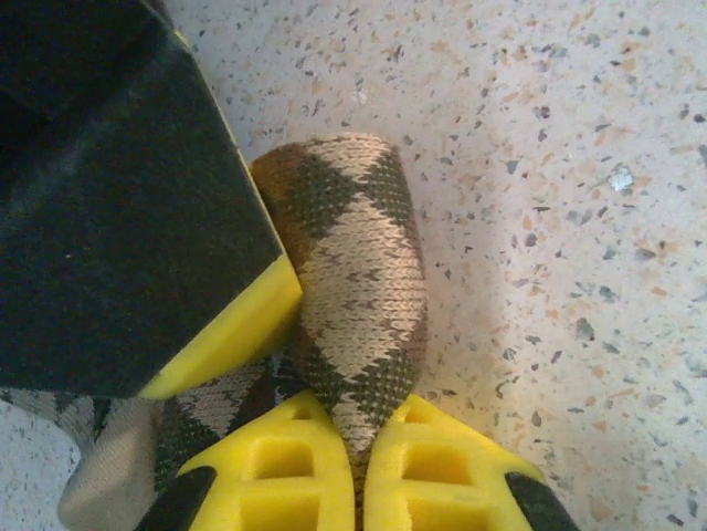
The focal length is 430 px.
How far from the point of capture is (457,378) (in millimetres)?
96

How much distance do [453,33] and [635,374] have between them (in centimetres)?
8.3

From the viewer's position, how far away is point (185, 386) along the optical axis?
0.07m

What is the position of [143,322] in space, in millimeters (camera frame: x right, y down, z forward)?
(-30, 8, 62)

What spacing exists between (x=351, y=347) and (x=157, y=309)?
33mm

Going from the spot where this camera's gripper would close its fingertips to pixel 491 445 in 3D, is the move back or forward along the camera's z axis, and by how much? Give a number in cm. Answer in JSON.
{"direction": "back", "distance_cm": 2.4}

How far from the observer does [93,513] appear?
0.12 m

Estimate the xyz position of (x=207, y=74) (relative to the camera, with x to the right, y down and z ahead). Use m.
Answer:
(-0.048, -0.062, 0.140)

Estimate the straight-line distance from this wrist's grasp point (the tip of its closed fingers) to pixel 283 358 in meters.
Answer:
0.02

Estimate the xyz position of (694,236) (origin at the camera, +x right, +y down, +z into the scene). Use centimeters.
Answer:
(6.1, -0.5, 7.7)

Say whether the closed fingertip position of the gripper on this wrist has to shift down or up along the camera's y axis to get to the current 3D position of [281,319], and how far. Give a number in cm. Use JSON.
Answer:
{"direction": "up", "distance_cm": 2.4}

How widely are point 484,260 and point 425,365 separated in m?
0.03

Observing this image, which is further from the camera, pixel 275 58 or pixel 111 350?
pixel 275 58

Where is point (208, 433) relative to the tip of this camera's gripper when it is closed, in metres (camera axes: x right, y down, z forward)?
(-0.037, 0.008, 0.014)

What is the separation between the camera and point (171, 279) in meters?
0.06

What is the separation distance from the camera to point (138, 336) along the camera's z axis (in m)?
0.06

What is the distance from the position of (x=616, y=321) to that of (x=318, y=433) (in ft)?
0.20

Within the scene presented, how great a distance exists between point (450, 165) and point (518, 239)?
2.3 cm

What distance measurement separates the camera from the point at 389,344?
3.06 inches

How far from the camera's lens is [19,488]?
0.18m

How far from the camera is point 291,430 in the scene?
0.07 m

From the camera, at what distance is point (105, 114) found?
0.05 m

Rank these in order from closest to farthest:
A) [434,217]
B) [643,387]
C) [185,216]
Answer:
1. [185,216]
2. [643,387]
3. [434,217]

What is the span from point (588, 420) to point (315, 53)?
11.2 centimetres

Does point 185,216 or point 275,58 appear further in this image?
point 275,58

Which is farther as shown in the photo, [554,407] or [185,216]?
[554,407]

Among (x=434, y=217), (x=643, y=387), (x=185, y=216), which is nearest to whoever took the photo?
(x=185, y=216)
